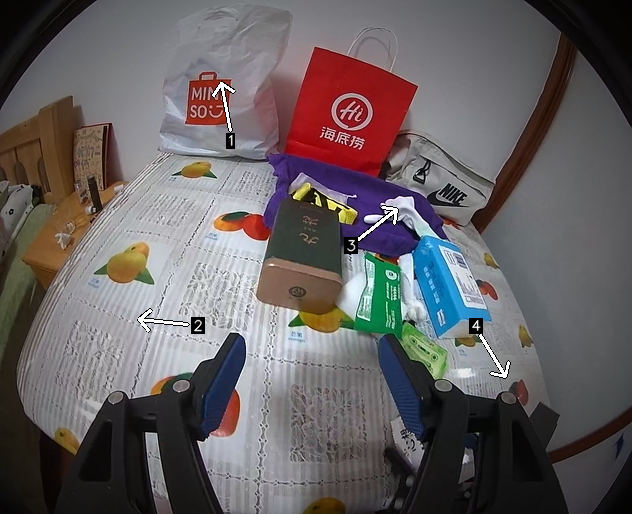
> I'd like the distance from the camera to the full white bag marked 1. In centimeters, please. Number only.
29.2
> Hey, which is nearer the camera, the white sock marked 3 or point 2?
point 2
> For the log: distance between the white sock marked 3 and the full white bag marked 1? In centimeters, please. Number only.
38.8
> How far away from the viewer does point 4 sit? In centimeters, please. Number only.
29.2
